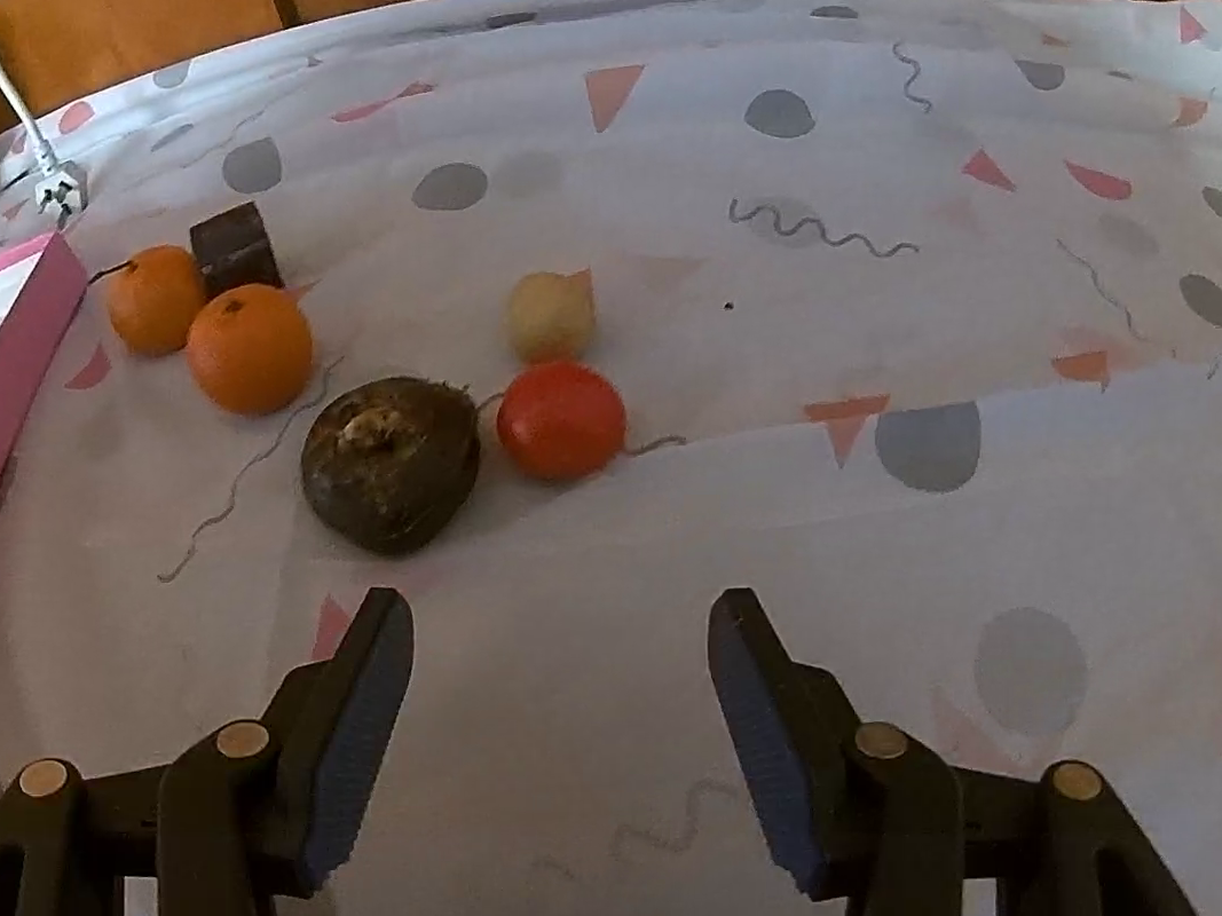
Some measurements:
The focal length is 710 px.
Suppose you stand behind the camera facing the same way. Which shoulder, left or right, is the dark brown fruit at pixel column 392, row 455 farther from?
right
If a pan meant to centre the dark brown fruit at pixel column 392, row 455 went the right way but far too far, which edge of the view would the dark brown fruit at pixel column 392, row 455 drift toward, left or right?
right
